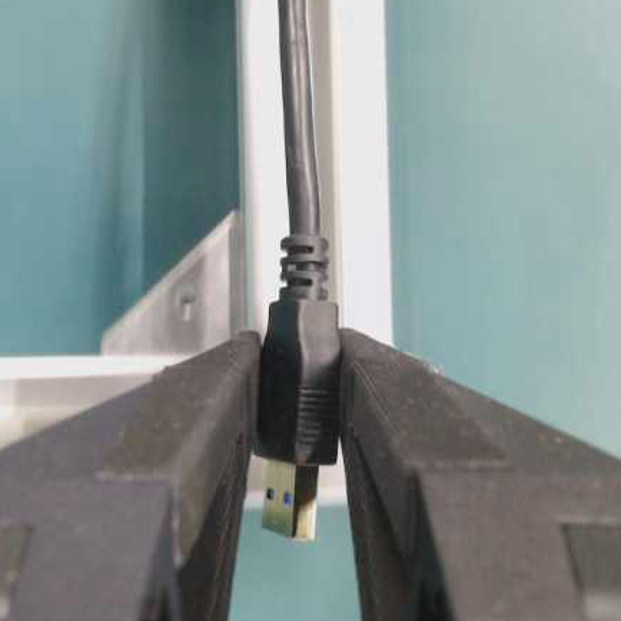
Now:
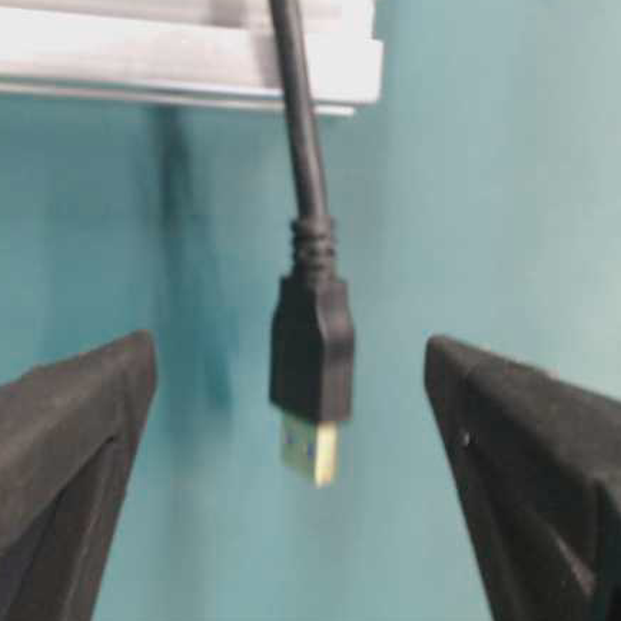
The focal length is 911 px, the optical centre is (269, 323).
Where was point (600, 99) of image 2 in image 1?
[610, 440]
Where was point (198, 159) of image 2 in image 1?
[244, 532]
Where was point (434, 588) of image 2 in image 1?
out of view
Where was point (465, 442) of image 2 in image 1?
on the gripper
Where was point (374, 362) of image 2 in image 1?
out of view
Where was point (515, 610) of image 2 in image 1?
on the gripper
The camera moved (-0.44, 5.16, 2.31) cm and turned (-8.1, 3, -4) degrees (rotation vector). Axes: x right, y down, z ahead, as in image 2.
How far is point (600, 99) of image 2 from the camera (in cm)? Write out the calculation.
Same point in image 1: (610, 440)
Lens distortion: small
Corrected for the turn = (610, 440) rotated by (8.1, -3, 4) degrees = (549, 331)
Parallax in y = 331 - 99 = 232 px
Pixels from centre = 331 - 323 = 8 px
Depth = (focal length * move down - pixels from centre * move ahead) / parallax = (911 * 5.16 - 8 * 2.31) / 232 = (4700.76 - 18.48) / 232 = 4682.28 / 232 = 20.2 cm
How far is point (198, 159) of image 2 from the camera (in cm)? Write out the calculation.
Same point in image 1: (244, 532)
Lens distortion: small
Corrected for the turn = (244, 532) rotated by (8.1, -3, 4) degrees = (187, 397)
Parallax in y = 397 - 159 = 238 px
Pixels from centre = 397 - 323 = 74 px
Depth = (focal length * move down - pixels from centre * move ahead) / parallax = (911 * 5.16 - 74 * 2.31) / 238 = (4700.76 - 170.94) / 238 = 4529.82 / 238 = 19.0 cm
